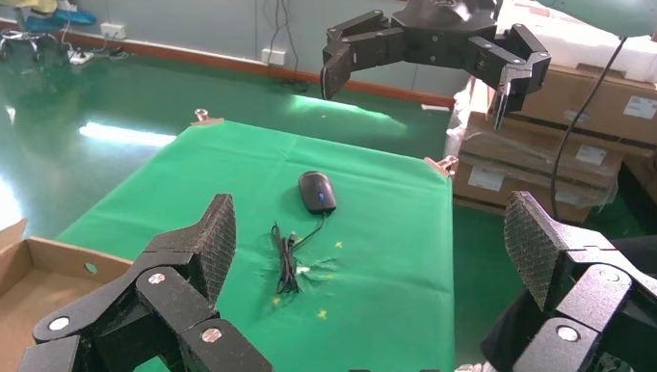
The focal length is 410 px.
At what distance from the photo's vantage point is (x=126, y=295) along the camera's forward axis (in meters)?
0.104

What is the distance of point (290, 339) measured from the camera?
516 mm

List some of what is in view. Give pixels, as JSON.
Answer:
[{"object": "mouse", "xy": [318, 190]}]

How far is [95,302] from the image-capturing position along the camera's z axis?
0.099 meters

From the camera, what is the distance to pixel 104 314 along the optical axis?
0.316 ft

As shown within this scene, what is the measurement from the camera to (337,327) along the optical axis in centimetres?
53.1
